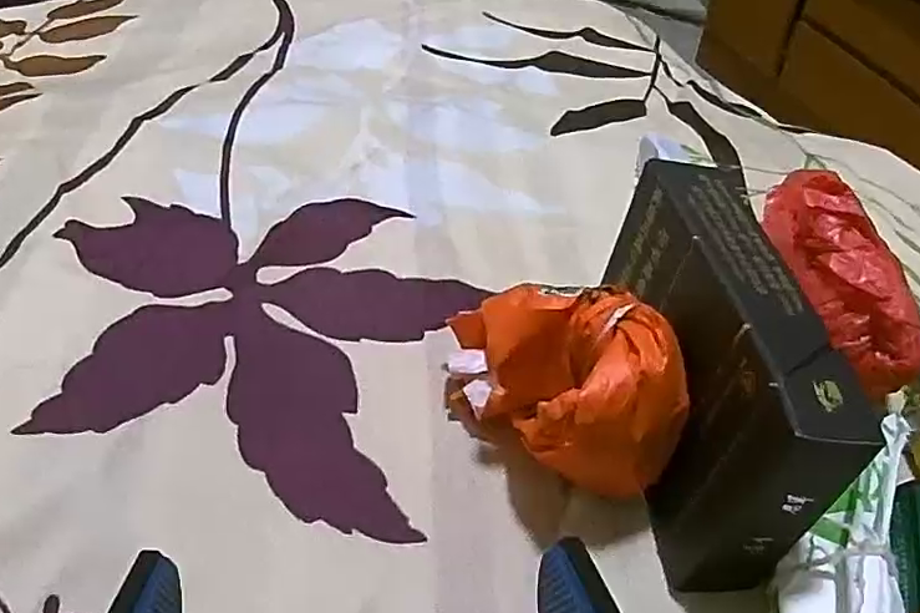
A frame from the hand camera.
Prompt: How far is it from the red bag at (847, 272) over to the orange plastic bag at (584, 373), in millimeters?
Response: About 91 mm apart.

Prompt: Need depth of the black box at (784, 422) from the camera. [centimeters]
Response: About 11.8 cm.

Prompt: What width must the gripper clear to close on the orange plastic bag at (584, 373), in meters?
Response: About 0.050 m across.

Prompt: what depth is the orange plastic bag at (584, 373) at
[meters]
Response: Close to 0.150 m.

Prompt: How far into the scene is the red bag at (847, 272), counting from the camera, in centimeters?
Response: Estimated at 17.2 cm.

